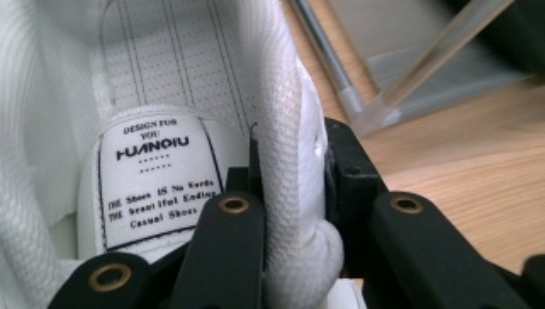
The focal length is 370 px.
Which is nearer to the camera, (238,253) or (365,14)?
(238,253)

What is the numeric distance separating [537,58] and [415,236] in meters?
0.233

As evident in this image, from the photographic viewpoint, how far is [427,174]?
0.711 feet

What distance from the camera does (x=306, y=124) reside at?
0.082 meters

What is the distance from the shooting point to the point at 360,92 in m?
0.222

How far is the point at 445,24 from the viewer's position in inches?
10.21

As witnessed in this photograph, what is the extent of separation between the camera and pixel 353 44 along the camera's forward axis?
233 millimetres

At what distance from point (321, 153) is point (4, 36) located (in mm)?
83

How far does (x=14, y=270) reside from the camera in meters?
0.072

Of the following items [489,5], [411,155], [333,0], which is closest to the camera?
[489,5]

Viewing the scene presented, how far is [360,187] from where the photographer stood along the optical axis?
0.078 m

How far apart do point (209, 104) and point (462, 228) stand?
0.158m

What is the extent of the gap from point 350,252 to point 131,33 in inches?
5.13

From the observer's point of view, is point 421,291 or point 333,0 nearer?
point 421,291

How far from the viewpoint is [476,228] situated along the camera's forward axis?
21.2 cm

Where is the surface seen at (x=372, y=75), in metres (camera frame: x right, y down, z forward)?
(0.061, -0.048, 0.225)

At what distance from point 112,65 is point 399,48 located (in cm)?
17.8

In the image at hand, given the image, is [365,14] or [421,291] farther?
[365,14]

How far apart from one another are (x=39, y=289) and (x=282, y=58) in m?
0.070

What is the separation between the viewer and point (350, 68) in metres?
0.227

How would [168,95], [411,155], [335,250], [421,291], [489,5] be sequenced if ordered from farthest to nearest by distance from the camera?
[411,155] → [168,95] → [489,5] → [335,250] → [421,291]

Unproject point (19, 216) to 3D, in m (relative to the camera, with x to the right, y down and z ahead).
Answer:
(-0.052, 0.013, 0.074)

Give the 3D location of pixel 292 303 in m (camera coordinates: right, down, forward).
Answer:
(0.004, 0.028, 0.071)
